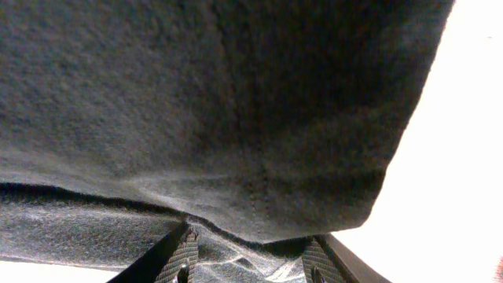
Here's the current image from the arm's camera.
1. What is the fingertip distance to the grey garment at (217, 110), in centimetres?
about 6 centimetres
